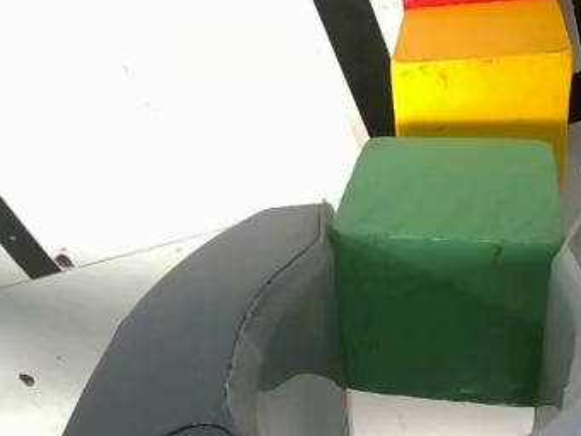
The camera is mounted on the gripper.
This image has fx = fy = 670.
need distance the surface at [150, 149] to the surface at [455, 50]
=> ~15.6 cm
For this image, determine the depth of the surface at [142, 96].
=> ~26.6 cm
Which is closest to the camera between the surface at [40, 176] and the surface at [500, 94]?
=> The surface at [500, 94]
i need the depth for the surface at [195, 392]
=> ~7.9 cm
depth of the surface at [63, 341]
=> ~36.1 cm
